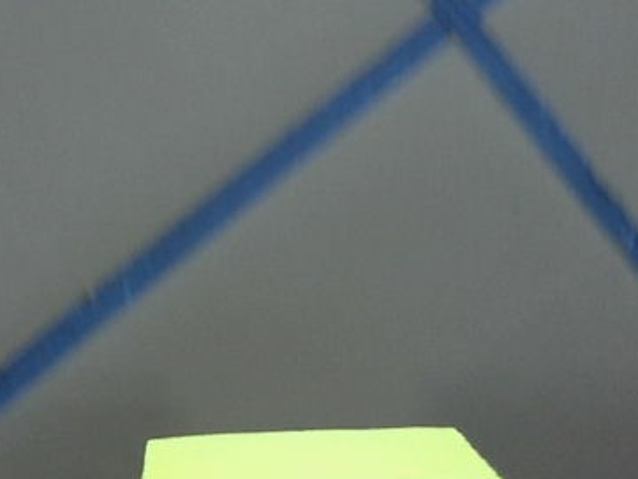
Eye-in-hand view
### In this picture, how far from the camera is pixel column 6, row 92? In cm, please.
It's roughly 22.3cm from the lens.

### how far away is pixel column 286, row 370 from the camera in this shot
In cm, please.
It's 23.4cm away.

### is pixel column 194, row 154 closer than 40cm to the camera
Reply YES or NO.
YES

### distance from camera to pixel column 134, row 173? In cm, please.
About 22.8cm from the camera.

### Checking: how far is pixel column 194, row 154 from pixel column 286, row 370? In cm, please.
Around 6.7cm.

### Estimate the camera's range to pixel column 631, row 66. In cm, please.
Roughly 24.9cm.

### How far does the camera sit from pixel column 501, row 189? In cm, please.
The depth is 24.3cm.

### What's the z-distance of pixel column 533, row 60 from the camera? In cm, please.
24.5cm.

